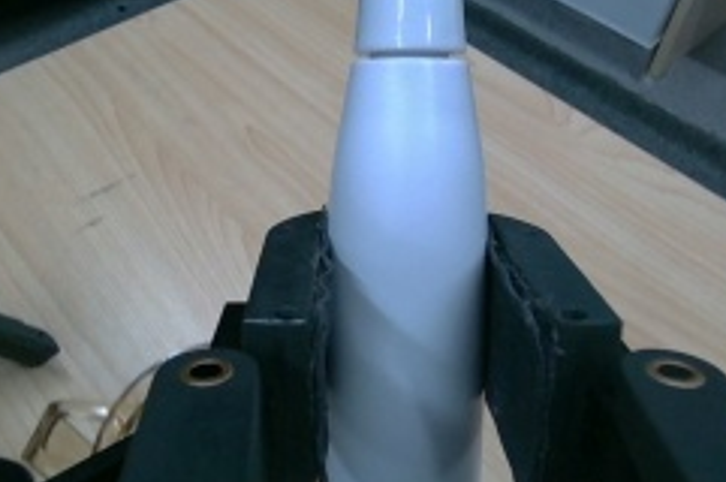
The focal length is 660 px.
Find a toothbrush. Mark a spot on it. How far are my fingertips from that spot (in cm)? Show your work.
Where the fingertips would meet: pixel (400, 263), depth ≈ 11.2 cm
Toothbrush: pixel (405, 239), depth ≈ 8.8 cm
Forward = object depth − fingertip depth = 8.8 − 11.2 = -2.4 cm
Right of the fingertips ≈ -0.1 cm
Down from the fingertips ≈ -0.5 cm
Straight-line distance = √(forward² + right² + down²) = √((-2.4)² + (-0.1)² + (-0.5)²) = 2.5 cm
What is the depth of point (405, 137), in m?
0.087
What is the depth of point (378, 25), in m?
0.089
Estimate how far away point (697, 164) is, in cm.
127.0
